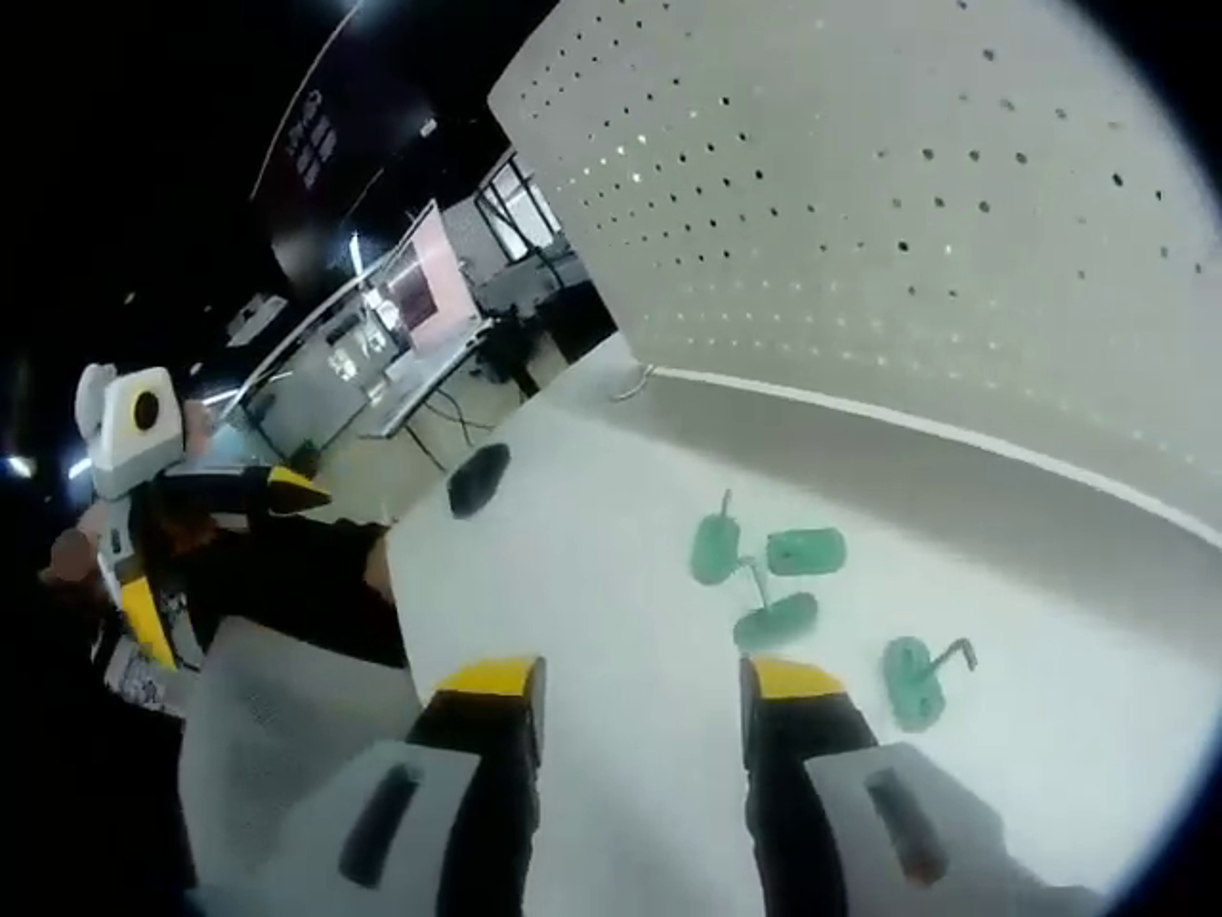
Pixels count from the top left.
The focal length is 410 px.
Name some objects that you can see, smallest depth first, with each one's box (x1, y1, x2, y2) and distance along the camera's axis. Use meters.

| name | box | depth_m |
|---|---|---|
| green hook | [882, 636, 978, 732] | 0.122 |
| green hook | [689, 489, 741, 585] | 0.236 |
| black computer mouse | [447, 443, 510, 520] | 0.421 |

